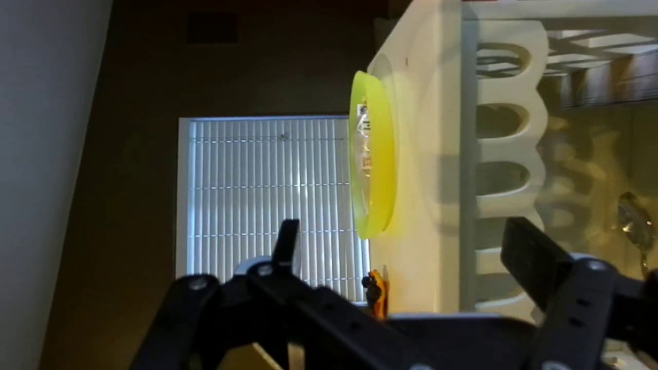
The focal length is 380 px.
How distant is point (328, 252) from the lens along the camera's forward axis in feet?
7.263

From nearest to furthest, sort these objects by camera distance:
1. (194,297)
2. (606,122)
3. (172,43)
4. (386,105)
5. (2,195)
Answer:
(194,297) < (386,105) < (606,122) < (2,195) < (172,43)

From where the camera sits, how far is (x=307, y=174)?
226.2 centimetres

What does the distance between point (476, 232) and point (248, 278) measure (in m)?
0.194

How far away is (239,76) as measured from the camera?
7.511 feet

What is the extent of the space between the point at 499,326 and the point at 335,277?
216.2 cm

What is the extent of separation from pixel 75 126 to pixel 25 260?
742mm

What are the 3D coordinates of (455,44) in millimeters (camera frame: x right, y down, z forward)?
(75, -87, 229)

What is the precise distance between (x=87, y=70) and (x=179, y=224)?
3.345ft

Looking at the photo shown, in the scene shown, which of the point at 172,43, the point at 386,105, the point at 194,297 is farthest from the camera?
the point at 172,43

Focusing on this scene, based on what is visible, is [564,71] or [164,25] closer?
[564,71]

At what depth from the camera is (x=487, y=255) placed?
10.17 inches

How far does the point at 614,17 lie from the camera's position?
0.251 metres

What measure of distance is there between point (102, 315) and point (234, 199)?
36.65 inches

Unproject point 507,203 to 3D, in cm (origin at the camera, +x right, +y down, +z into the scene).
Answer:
(12.0, 1.1, 25.8)

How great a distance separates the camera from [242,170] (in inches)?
87.68

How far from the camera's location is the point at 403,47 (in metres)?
0.297

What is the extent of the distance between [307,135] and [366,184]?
1.971 m

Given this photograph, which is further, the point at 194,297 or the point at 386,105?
the point at 386,105

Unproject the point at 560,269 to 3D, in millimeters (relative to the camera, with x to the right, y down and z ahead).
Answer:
(74, 27, 123)

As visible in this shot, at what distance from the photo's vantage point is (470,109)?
0.821ft

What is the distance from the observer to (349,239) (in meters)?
2.233

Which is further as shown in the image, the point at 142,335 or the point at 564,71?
the point at 142,335
